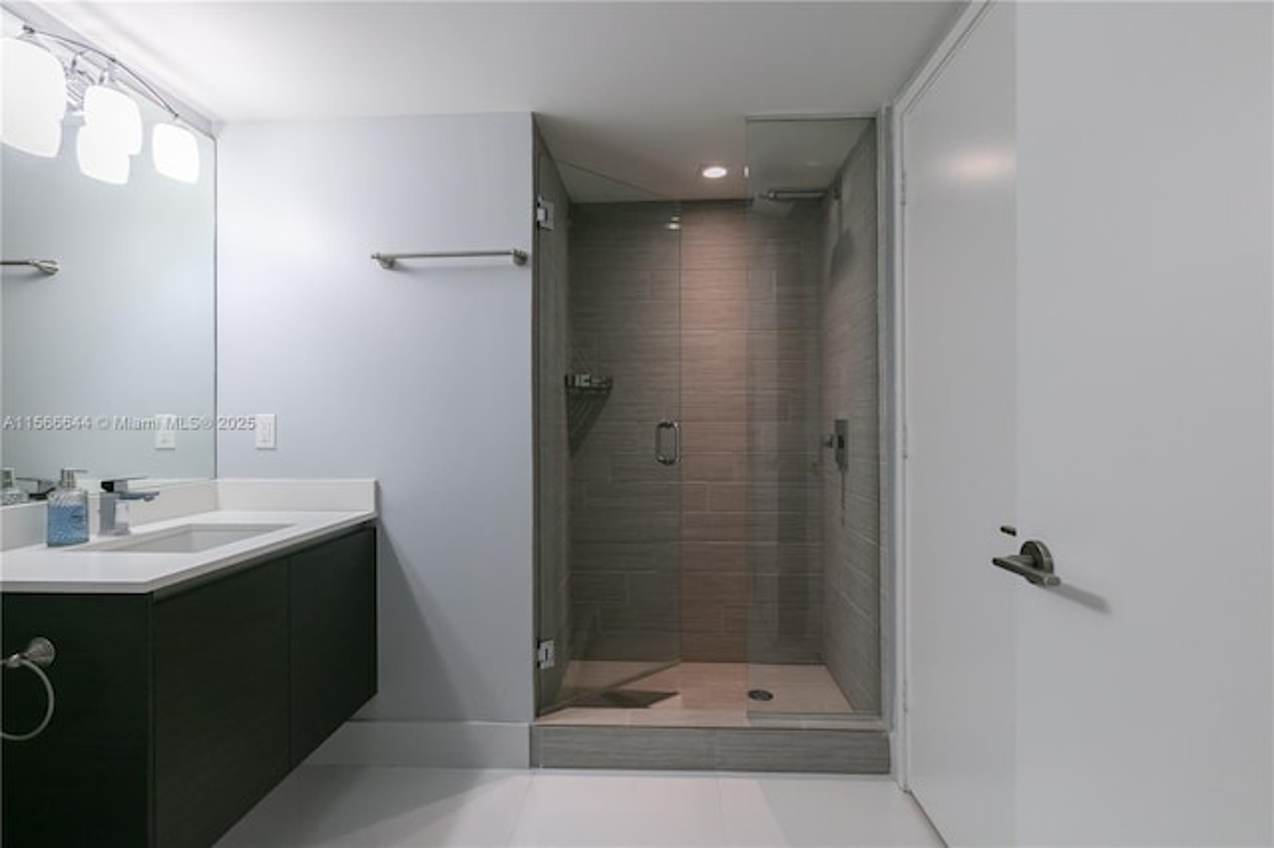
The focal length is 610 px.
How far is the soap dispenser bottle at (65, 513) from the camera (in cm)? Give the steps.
Endpoints: (67, 468), (67, 546)
Physical span ≈ 20.2 cm
Apparent span = 546 - 468 = 78 px
Distance from the camera = focal length × physical span / apparent span = 610 × 20.2 / 78 = 158.0 cm
